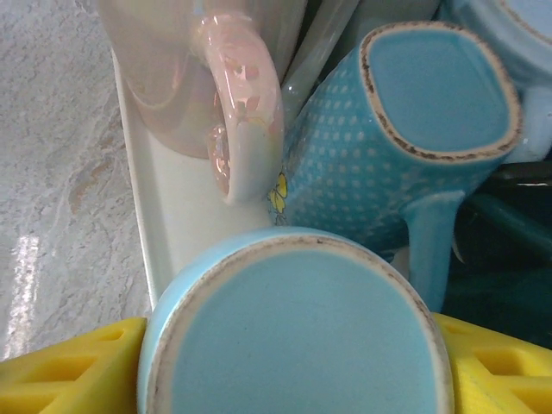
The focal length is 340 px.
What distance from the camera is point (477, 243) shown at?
14.3 cm

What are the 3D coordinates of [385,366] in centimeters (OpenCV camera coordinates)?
(2.2, 3.2, 6.6)

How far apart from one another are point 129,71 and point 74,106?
7.5 centimetres

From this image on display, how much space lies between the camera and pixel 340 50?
159mm

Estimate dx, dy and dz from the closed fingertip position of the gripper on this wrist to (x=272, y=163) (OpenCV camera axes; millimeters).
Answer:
(-3, -51, 23)

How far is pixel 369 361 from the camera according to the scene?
0.07 metres

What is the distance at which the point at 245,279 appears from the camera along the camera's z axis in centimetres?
6.5

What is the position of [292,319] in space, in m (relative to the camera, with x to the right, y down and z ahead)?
(0.003, 0.022, 0.065)

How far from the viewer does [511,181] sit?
144 mm

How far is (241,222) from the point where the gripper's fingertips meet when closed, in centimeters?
9.8

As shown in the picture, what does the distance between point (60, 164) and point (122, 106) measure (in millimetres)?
47

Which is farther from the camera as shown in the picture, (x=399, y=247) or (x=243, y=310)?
(x=399, y=247)

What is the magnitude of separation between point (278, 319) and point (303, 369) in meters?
0.01

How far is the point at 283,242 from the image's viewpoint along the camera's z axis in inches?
2.63

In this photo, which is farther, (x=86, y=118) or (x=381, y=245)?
(x=86, y=118)

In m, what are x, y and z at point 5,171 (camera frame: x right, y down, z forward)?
(-0.145, -0.019, 0.178)

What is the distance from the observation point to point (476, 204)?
144 mm

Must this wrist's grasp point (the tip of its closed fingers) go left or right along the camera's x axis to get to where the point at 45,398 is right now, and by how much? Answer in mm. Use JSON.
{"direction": "left", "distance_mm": 41}

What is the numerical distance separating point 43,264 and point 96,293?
31mm

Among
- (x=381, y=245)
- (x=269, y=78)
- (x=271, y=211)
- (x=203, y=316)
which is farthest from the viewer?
(x=271, y=211)

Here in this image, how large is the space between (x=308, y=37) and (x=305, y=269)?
119 millimetres

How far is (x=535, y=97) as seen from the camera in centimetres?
14.8

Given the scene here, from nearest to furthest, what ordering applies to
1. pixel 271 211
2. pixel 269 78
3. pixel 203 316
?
pixel 203 316 → pixel 269 78 → pixel 271 211

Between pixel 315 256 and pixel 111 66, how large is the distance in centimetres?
20.2

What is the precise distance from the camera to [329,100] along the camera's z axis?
0.11 metres

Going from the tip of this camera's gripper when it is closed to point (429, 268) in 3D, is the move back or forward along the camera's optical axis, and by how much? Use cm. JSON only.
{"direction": "forward", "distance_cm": 2.0}

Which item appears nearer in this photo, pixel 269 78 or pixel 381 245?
pixel 269 78
